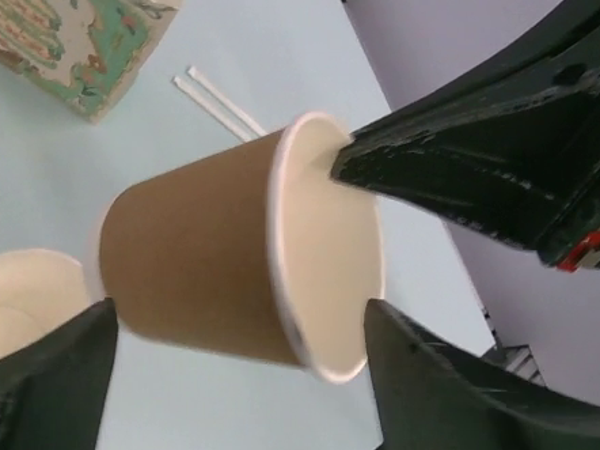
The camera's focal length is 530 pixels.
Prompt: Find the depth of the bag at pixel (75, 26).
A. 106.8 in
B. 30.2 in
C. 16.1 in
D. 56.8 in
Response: C

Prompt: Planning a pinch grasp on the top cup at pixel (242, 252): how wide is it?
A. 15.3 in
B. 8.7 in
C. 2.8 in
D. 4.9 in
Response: C

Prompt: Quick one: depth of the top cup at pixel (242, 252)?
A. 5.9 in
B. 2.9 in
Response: A

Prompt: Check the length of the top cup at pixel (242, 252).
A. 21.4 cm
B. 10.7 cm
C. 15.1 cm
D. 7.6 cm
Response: B

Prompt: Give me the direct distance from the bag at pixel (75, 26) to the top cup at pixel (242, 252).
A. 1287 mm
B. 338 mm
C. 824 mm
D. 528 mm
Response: B

